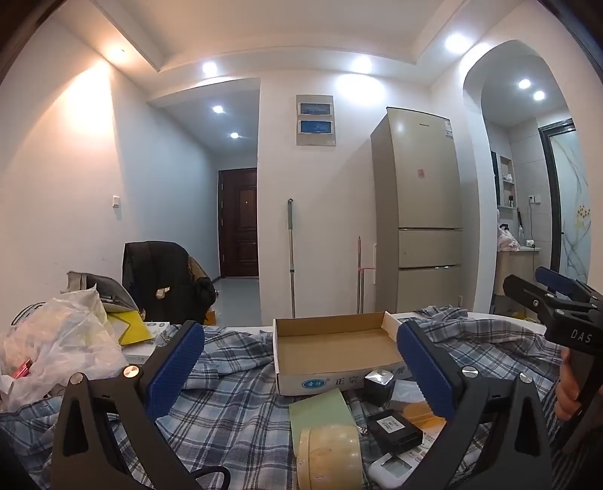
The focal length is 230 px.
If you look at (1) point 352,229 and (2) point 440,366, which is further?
(1) point 352,229

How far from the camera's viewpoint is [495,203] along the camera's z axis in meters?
1.350

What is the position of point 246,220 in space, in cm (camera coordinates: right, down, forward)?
(-105.1, -64.8, 431.3)

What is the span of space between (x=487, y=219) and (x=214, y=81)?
8.757 feet

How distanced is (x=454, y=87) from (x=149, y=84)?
283.7cm

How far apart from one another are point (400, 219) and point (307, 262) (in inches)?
31.25

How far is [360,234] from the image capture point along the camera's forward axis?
5.875 feet

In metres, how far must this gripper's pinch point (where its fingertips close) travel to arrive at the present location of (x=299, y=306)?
1.741

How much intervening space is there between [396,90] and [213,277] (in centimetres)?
397.3

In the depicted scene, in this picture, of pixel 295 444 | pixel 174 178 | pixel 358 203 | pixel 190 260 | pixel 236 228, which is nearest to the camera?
pixel 295 444

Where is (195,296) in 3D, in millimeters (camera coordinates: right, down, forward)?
(-685, 269, 1379)

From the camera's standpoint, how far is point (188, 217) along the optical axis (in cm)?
302.4

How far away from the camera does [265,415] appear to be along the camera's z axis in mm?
230

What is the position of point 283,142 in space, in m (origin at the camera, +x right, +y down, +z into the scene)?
(-0.147, -0.909, 1.718)

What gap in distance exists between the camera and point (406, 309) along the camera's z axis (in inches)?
53.68

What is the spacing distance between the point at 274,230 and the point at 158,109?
205.2cm

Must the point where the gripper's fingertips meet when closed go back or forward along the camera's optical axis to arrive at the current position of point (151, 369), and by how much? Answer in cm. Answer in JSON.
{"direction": "back", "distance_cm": 6.9}

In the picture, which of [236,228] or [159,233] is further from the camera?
[236,228]

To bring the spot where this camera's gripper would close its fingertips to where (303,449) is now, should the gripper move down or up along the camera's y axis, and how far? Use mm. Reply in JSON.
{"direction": "down", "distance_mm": 111}

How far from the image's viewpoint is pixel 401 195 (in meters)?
1.288

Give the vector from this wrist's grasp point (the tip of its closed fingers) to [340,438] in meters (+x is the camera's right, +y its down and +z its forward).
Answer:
(0.029, 0.103, 0.002)

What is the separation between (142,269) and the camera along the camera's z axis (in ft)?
3.960

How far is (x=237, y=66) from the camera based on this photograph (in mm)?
1515

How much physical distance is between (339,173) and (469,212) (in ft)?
3.660

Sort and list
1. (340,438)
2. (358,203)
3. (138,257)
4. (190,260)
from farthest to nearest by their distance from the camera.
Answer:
(358,203), (190,260), (138,257), (340,438)

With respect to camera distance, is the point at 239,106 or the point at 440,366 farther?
the point at 239,106

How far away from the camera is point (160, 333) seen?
39.0cm
